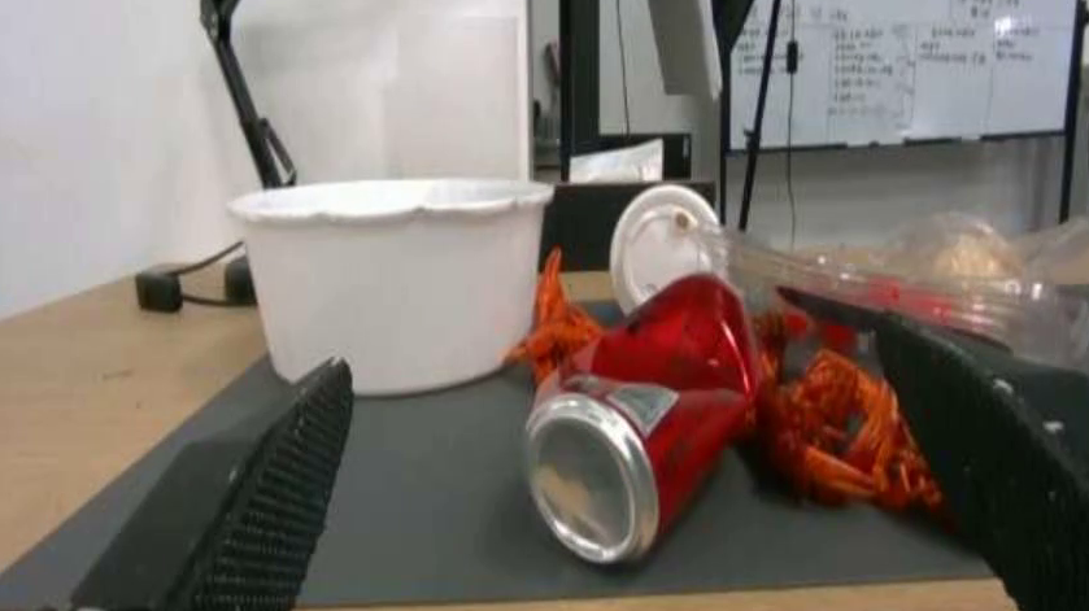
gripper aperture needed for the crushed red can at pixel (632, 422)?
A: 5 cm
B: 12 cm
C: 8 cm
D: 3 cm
C

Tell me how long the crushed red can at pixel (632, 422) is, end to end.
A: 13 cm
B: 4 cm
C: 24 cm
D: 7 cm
A

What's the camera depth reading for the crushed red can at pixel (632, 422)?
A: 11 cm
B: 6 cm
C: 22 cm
C

